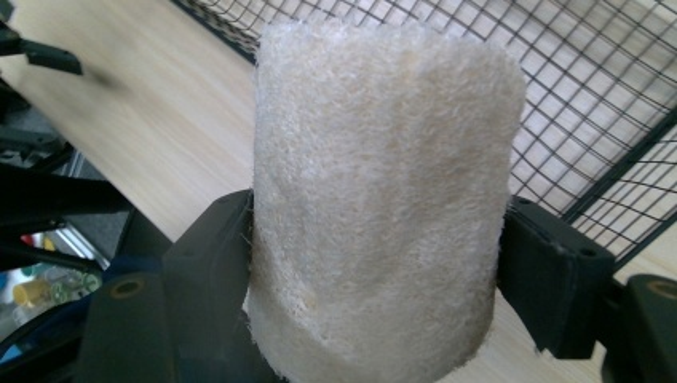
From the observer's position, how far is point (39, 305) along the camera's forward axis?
4.628 ft

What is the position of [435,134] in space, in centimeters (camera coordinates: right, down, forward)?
(1.8, -1.1, 6.3)

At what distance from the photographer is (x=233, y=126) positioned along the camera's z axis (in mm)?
291

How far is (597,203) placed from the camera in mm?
208

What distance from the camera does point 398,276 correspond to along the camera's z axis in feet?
0.235

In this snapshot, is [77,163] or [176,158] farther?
[77,163]

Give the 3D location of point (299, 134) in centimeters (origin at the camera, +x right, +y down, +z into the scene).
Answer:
(-0.7, -1.1, 6.6)

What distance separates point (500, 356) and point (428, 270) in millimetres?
213

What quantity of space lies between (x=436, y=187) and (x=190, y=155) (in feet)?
0.943

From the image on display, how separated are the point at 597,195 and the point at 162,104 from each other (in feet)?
1.131

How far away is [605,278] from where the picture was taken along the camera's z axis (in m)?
0.066

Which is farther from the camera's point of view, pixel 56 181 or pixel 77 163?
pixel 77 163

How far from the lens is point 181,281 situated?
0.066m

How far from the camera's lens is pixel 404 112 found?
0.200 feet

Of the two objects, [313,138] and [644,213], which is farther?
[644,213]

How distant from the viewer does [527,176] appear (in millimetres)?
218

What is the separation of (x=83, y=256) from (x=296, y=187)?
5.485 feet
